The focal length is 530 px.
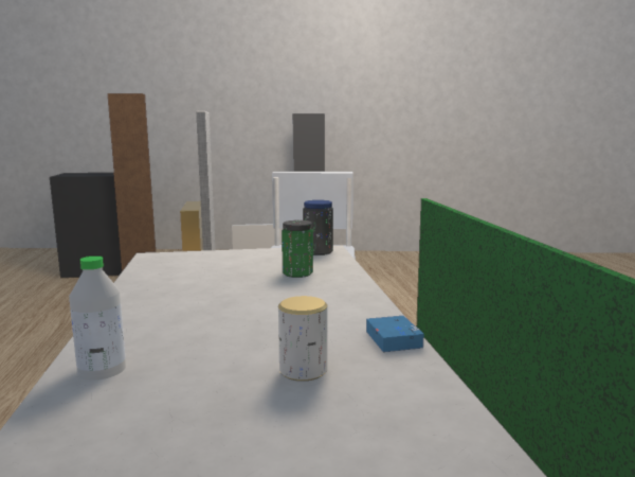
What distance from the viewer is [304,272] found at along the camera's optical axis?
1303 mm

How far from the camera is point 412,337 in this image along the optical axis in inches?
34.73

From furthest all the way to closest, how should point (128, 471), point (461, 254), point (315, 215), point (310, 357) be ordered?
point (315, 215) > point (461, 254) > point (310, 357) > point (128, 471)

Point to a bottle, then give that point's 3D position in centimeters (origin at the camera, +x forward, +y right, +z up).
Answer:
(96, 323), at (77.4, -32.0, -12.4)

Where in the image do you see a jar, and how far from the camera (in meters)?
(297, 248), 1.286 meters

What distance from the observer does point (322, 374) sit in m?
0.789

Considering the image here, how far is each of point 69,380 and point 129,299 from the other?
372 mm

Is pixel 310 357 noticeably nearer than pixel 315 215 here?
Yes

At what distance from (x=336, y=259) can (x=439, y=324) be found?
37.1 cm

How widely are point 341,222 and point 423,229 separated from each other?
114.1 centimetres

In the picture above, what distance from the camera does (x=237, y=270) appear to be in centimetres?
137.3

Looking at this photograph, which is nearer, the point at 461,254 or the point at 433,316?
the point at 461,254

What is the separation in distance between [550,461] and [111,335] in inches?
32.72

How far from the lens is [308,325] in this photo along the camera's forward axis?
75.9 centimetres

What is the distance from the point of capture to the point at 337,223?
2778mm

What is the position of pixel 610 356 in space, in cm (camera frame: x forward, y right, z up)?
(82.7, 46.4, -18.7)

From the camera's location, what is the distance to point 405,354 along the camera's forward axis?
0.868m

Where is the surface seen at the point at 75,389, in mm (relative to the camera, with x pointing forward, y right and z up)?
(763, -346, -216)

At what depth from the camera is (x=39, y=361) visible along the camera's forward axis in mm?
2508

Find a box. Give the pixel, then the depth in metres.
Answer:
(394, 333), 0.889 metres
